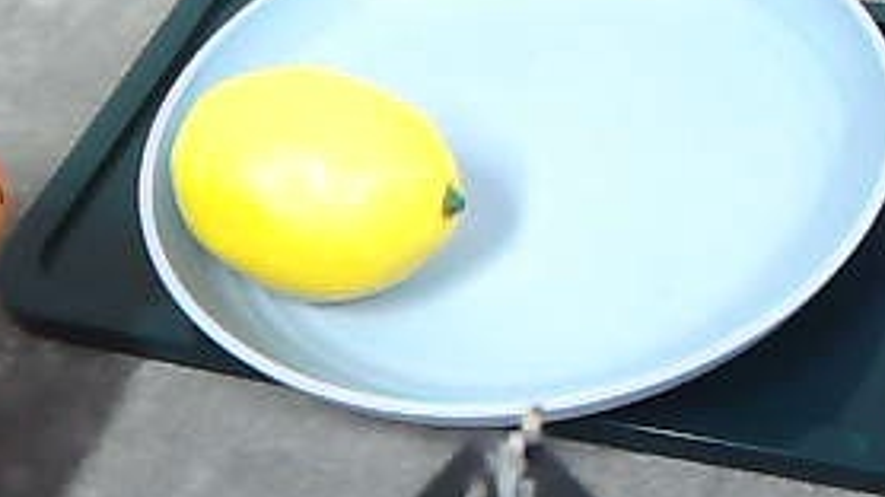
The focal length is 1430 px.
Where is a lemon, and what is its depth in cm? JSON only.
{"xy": [319, 180], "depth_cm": 33.3}
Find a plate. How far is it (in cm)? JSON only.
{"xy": [663, 100], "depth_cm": 39.9}
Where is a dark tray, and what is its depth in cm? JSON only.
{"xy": [883, 387], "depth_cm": 33.2}
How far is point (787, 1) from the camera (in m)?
0.398
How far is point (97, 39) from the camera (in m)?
0.479
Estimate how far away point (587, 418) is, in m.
0.336
